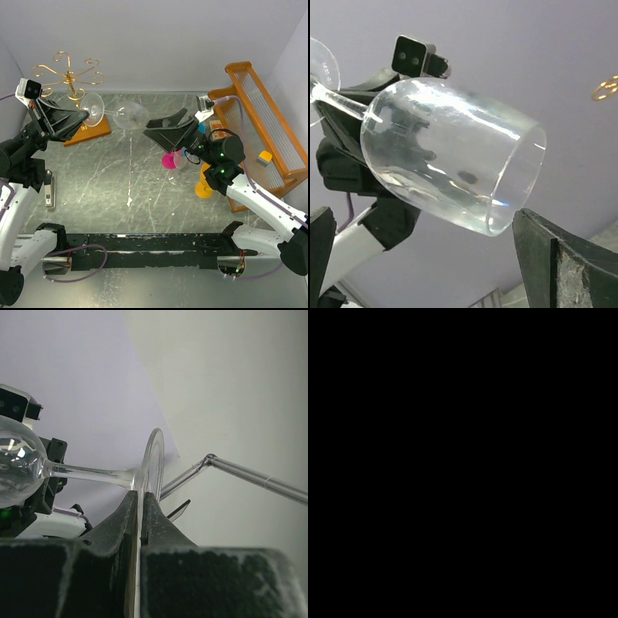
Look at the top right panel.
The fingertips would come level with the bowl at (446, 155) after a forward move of 1.8 cm.
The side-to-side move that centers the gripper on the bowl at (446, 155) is 0.8 cm to the right.
